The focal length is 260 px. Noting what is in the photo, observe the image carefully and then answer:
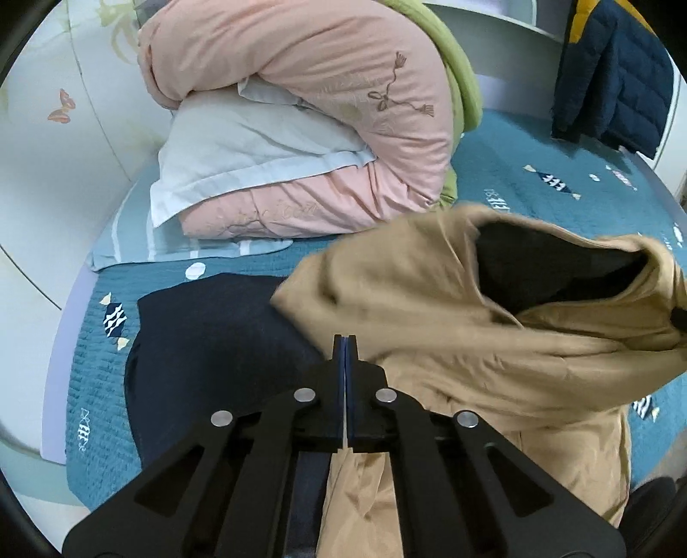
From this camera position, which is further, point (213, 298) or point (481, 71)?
point (481, 71)

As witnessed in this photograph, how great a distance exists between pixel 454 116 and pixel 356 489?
21.10 inches

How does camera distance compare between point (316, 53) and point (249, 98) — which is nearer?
point (316, 53)

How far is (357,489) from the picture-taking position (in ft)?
0.57

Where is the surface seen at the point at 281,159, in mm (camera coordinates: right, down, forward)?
(-90, -172, 348)

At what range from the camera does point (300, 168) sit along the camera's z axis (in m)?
0.35

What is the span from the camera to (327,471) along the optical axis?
0.630 feet

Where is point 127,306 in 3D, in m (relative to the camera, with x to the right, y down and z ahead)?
(-0.422, 0.056, 0.383)

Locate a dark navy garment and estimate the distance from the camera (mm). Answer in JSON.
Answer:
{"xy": [206, 343], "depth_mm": 247}

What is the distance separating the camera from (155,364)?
0.786ft

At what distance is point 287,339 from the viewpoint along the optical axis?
9.57 inches

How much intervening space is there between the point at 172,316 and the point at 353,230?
0.29 m

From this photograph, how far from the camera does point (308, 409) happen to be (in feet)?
0.25

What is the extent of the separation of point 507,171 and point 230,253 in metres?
0.65

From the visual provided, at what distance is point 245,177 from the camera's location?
0.35 m

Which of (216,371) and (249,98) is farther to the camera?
(249,98)

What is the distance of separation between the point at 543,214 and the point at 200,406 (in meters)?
0.67

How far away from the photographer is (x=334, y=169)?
0.36 m

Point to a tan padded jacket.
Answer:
(429,309)
